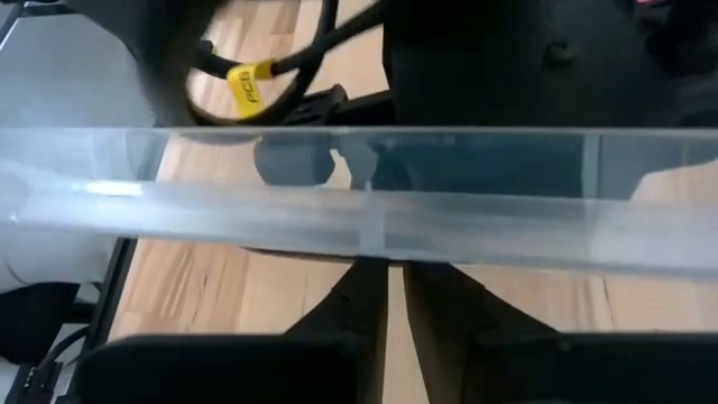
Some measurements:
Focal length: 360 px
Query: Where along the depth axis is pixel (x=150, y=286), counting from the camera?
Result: Depth: 26.7 cm.
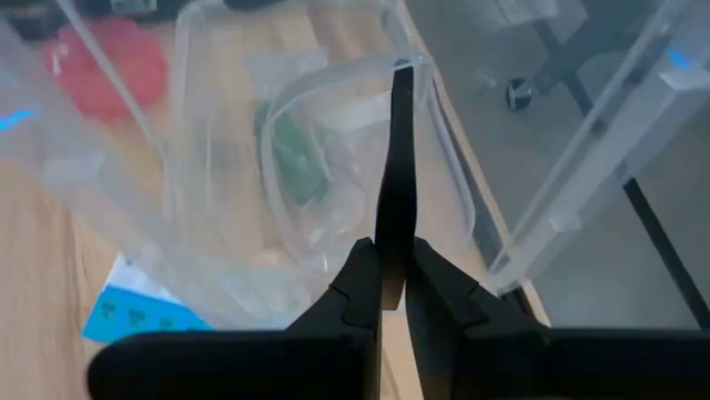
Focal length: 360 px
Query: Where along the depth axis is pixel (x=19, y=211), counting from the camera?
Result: Depth: 36.8 cm.
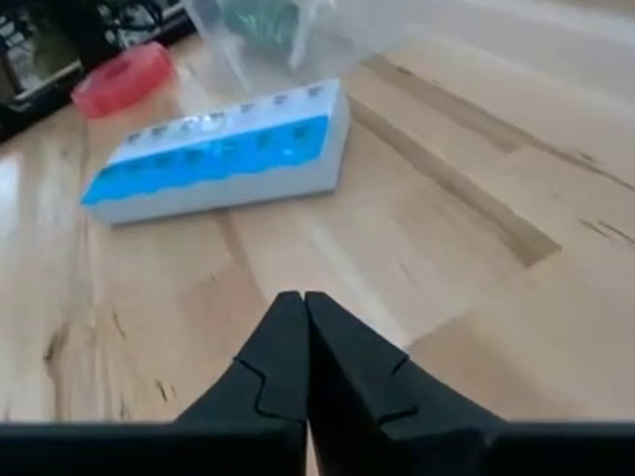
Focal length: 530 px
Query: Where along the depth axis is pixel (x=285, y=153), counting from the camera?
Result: Depth: 31.4 cm.
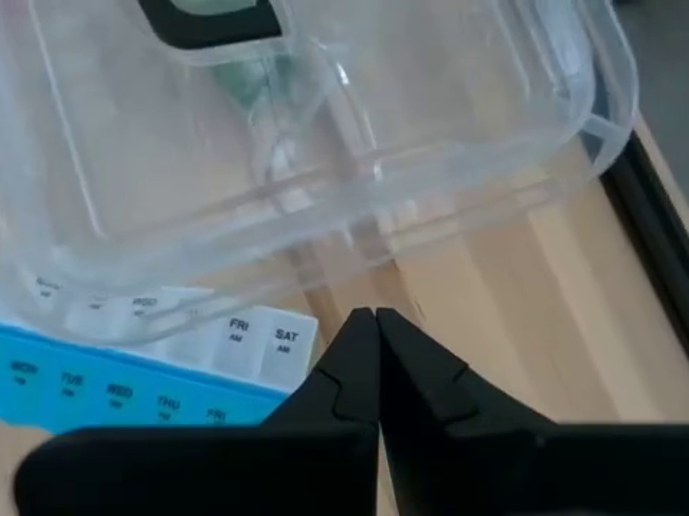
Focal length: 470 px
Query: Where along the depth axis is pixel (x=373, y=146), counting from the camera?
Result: Depth: 30.2 cm.
